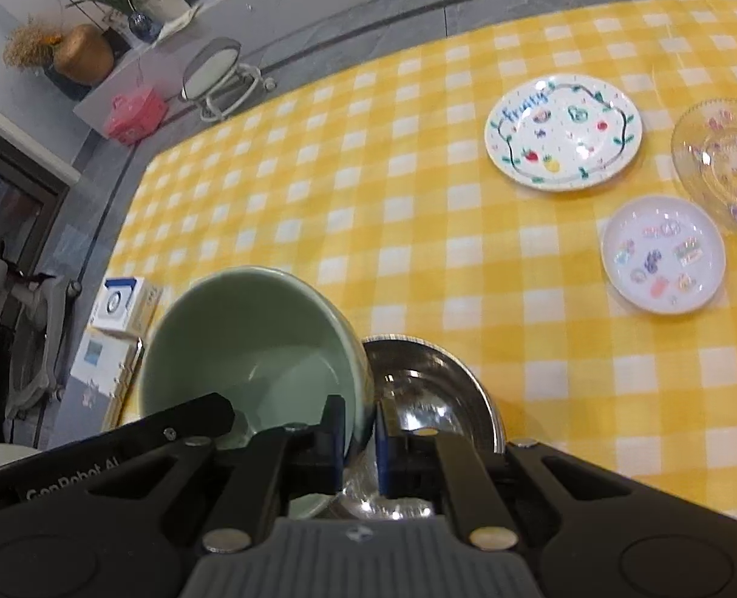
depth order point <269, 297> vs point <62, 347> - farther: Point <62, 347>
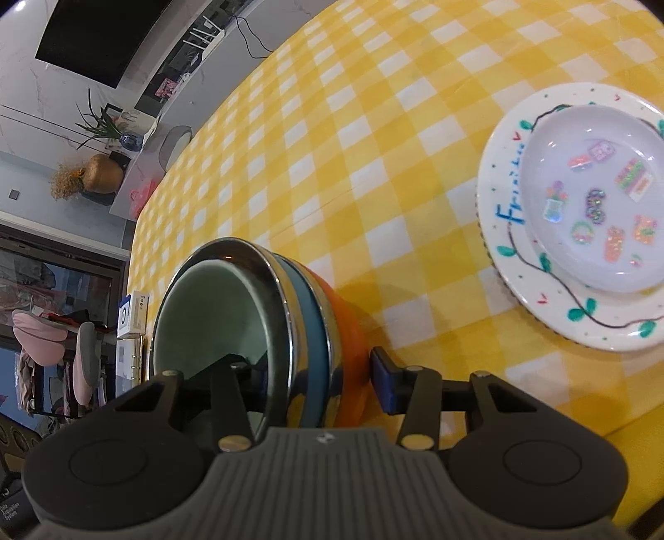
depth order point <295, 128> vs point <587, 343> - farther: Point <295, 128>
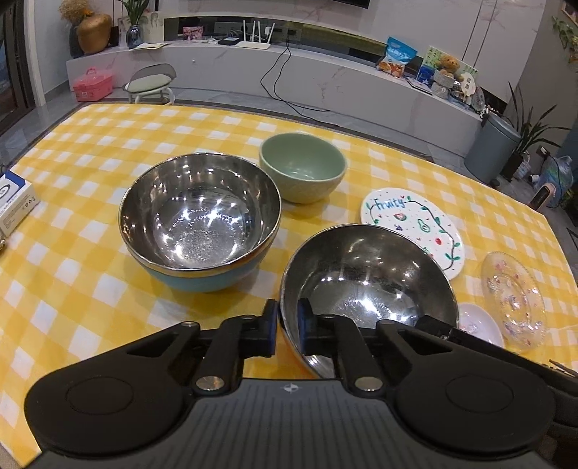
depth order point <113, 140> vs point <115, 92> - farther: Point <115, 92>
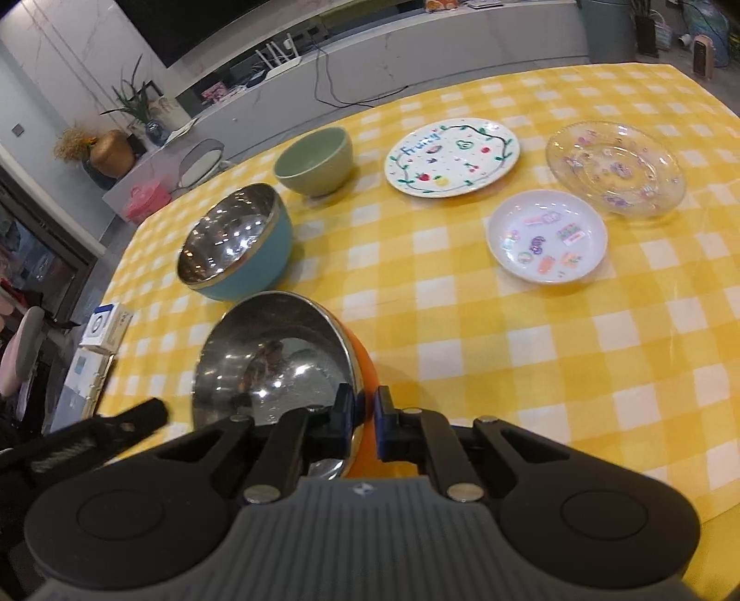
depth order point <433, 366> vs point <328, 377> - farther: Point <433, 366>
